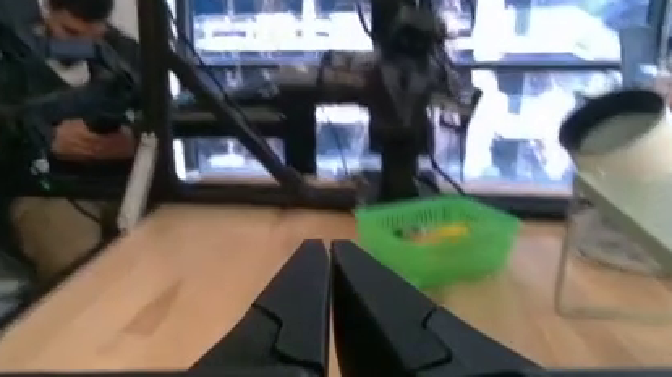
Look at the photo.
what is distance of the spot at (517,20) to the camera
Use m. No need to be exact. 3.5
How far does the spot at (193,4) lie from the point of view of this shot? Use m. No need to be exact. 3.5
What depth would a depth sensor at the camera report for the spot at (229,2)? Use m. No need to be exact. 3.5
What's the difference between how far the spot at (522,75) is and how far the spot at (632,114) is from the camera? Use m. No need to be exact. 2.9
